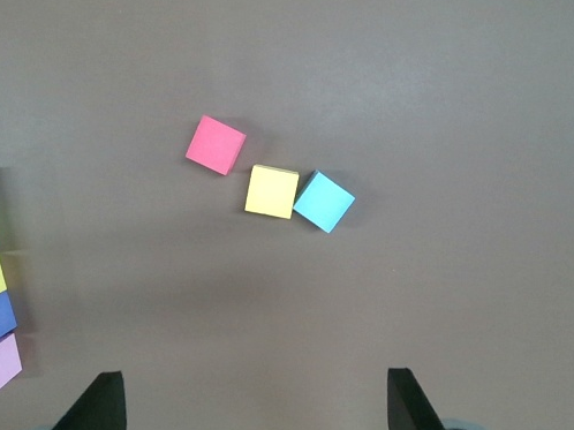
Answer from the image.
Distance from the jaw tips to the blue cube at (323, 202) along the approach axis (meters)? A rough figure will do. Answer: 0.44 m
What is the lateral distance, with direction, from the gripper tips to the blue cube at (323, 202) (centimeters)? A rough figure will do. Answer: 6 cm right
